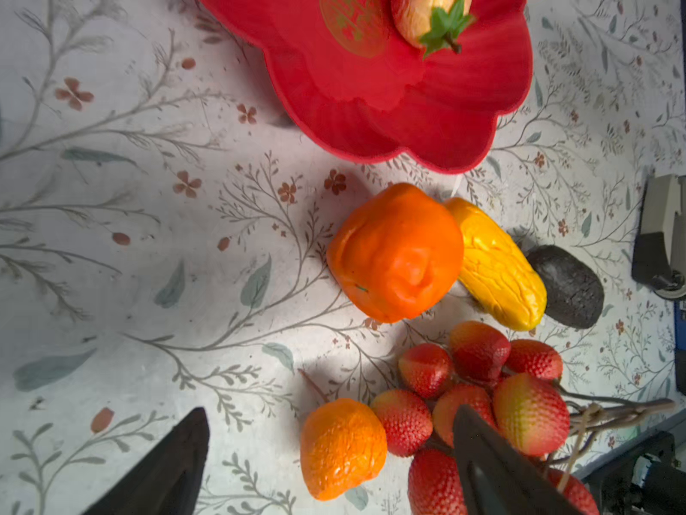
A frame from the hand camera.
<question>In the camera's view, which direction should the gripper travel to get farther from the red strawberry at (402, 412), right or left?</question>
<answer>Left</answer>
<question>If a wipe transition reveals the image starting from the right edge, is the gripper revealed after or before the red strawberry at (402, 412)?</question>
<answer>After</answer>
